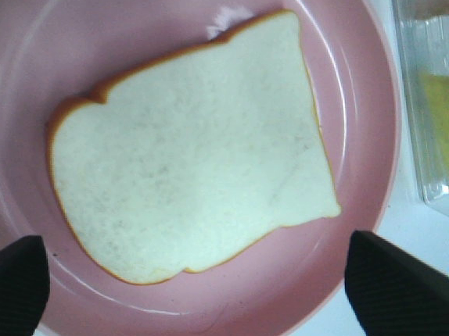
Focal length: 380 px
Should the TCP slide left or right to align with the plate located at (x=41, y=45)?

Left, I think.

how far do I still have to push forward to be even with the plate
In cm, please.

7 cm from the fingertips.

